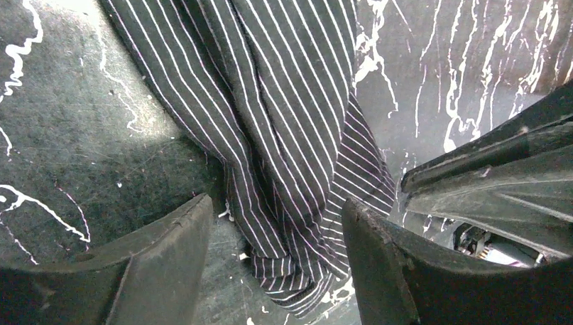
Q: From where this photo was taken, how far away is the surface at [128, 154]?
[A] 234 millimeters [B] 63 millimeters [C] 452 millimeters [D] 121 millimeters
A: D
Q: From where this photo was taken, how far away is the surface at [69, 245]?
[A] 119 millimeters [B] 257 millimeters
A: A
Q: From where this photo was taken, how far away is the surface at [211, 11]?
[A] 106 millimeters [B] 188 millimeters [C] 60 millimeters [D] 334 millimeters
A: A
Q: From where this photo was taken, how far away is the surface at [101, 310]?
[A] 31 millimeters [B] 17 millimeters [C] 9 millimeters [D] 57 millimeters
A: D
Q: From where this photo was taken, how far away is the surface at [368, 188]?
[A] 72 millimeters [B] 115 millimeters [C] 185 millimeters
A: C
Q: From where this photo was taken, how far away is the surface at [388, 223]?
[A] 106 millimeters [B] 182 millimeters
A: A
